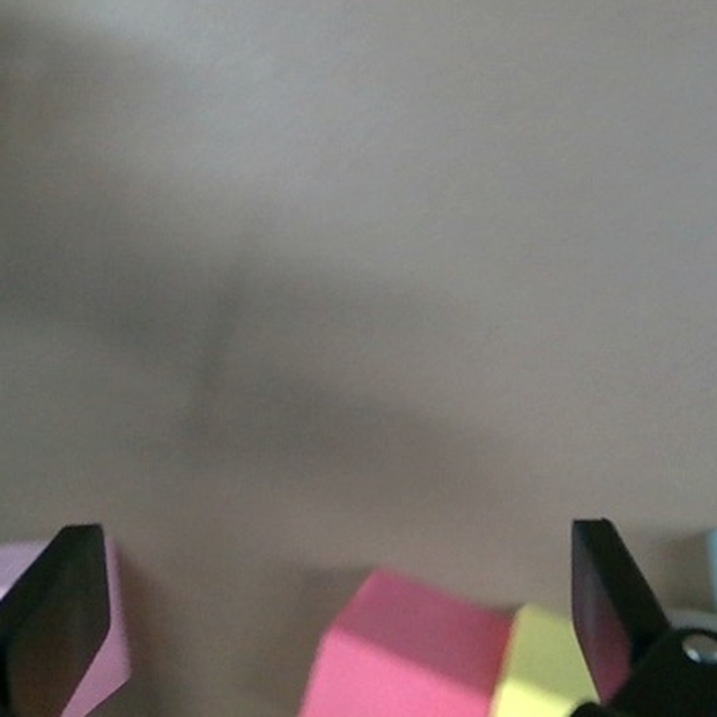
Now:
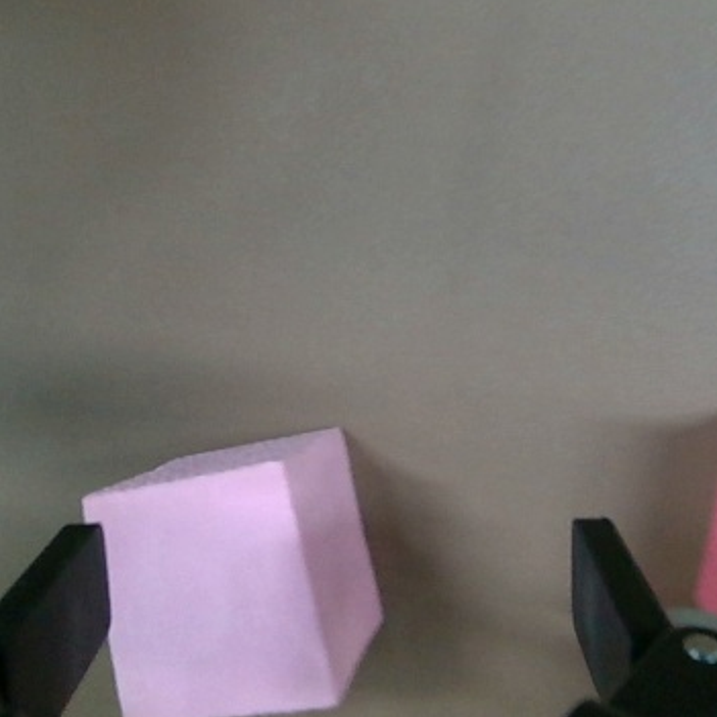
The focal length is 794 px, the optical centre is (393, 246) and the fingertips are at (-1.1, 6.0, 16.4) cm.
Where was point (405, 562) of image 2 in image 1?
[149, 639]
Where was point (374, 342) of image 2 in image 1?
[140, 476]
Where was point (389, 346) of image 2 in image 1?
[149, 481]
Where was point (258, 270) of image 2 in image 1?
[65, 413]
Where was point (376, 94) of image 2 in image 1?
[151, 293]
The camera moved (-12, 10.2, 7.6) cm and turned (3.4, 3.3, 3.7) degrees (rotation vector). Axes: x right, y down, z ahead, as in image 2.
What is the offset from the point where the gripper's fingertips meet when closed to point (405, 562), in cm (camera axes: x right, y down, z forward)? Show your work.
In image 1: (149, 639)
Lens distortion: small
Corrected for the turn = (149, 639) rotated by (-3.4, -3.3, -3.7) degrees = (118, 725)
Disparity in x = 118 - 405 = -287 px
Pixels from centre = 118 - 393 = -275 px
Depth = (focal length × move right - pixels from centre × move ahead) / disparity = (794 × (-12) - (-275) × 7.6) / (-287) = (-9528 - (-2090)) / (-287) = -7438 / (-287) = 25.9 cm
Right of the camera = (x - centre x) × depth / focal length = (405 - 393) × 25.9 / 794 = 0.4 cm
Down from the camera = (y - centre y) × depth / focal length = (562 - 246) × 25.9 / 794 = 10.3 cm
From the fingertips = (right, down, depth) - fingertips = (0.4, 10.3, 25.9) - (-1.1, 6.0, 16.4) = (1.5, 4.3, 9.5) cm
Between the fingers? no
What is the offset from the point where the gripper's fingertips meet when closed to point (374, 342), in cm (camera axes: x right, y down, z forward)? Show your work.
In image 1: (140, 476)
Lens distortion: small
Corrected for the turn = (140, 476) rotated by (-3.4, -3.3, -3.7) degrees = (101, 551)
Disparity in x = 101 - 374 = -273 px
Pixels from centre = 101 - 393 = -292 px
Depth = (focal length × move right - pixels from centre × move ahead) / disparity = (794 × (-12) - (-292) × 7.6) / (-273) = (-9528 - (-2219.2)) / (-273) = -7308.8 / (-273) = 26.8 cm
Right of the camera = (x - centre x) × depth / focal length = (374 - 393) × 26.8 / 794 = -0.6 cm
Down from the camera = (y - centre y) × depth / focal length = (342 - 246) × 26.8 / 794 = 3.2 cm
From the fingertips = (right, down, depth) - fingertips = (-0.6, 3.2, 26.8) - (-1.1, 6.0, 16.4) = (0.5, -2.8, 10.4) cm
Between the fingers? no
